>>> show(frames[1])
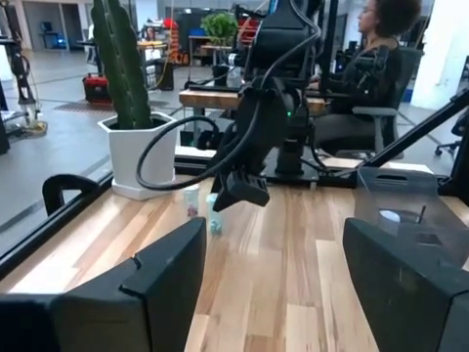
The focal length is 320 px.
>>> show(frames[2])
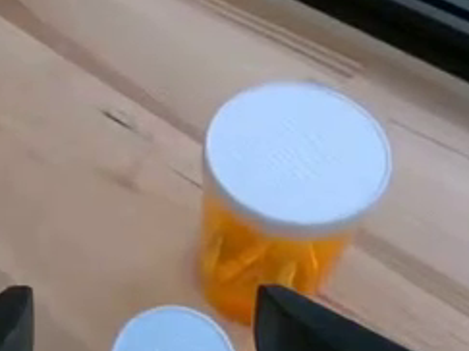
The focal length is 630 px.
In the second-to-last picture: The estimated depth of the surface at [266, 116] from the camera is 0.41 m.
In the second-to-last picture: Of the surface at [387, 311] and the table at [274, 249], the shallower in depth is the surface at [387, 311].
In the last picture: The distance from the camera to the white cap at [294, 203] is 0.15 m.
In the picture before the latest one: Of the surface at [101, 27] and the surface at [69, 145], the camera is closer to the surface at [101, 27].
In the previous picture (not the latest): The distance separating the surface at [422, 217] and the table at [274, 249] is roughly 0.30 m.
